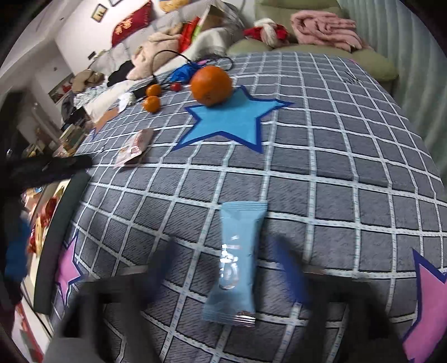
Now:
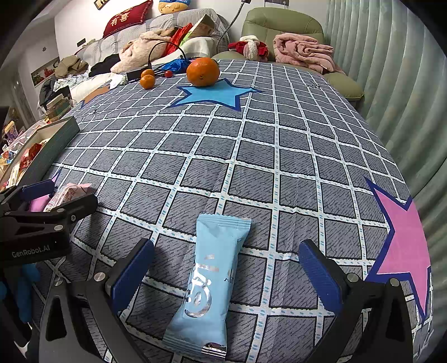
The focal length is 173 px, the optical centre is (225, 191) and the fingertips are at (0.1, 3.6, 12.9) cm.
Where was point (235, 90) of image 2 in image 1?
[255, 107]
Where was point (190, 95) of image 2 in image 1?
[200, 123]
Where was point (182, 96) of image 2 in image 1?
[190, 125]
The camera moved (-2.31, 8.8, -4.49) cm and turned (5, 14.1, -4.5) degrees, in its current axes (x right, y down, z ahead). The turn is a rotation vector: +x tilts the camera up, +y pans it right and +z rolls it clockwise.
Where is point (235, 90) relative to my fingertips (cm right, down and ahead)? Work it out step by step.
Same point in image 1: (255, 107)
Lens distortion: too large to triangulate
Estimated depth ≈ 27.6 cm
Right of the camera ≈ 1.8 cm
Down from the camera ≈ -18.2 cm
From the fingertips = (right, down, depth) − fingertips = (1.8, -18.2, 27.6) − (0.1, 3.6, 12.9) = (1.7, -21.8, 14.7) cm
Would the fingertips close on that exact spot? no
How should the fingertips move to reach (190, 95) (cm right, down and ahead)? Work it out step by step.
Same point in image 1: (200, 123)
Lens distortion: too large to triangulate
Estimated depth ≈ 26.6 cm
Right of the camera ≈ -6.2 cm
Down from the camera ≈ -16.8 cm
From the fingertips = (right, down, depth) − fingertips = (-6.2, -16.8, 26.6) − (0.1, 3.6, 12.9) = (-6.3, -20.4, 13.7) cm
Would the fingertips close on that exact spot? no
